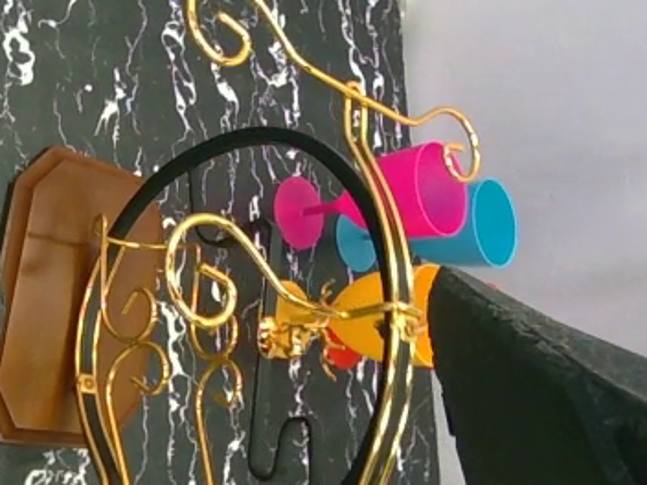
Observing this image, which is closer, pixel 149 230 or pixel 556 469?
pixel 556 469

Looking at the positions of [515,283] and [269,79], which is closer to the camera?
[269,79]

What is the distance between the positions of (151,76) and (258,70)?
0.140 metres

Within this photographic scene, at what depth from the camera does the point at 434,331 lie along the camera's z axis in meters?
0.151

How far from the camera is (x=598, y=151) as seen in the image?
83.3 centimetres

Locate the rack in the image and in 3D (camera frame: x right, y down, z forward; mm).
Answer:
[199,351], at (-107, 93, 617)

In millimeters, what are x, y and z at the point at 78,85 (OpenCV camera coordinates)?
(-197, -126, 551)

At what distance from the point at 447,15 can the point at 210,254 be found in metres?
0.519

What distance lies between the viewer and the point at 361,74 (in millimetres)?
859

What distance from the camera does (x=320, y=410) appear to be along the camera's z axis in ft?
2.452

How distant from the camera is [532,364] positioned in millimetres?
105

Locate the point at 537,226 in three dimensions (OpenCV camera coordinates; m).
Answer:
(0.243, -0.020, 0.872)

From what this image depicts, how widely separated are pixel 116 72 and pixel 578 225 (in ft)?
1.758

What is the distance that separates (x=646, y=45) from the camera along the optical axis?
0.808 metres

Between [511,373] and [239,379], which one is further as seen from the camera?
[239,379]

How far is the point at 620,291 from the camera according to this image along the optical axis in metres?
0.813

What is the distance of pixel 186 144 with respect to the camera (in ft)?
2.087

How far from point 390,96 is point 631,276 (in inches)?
13.19
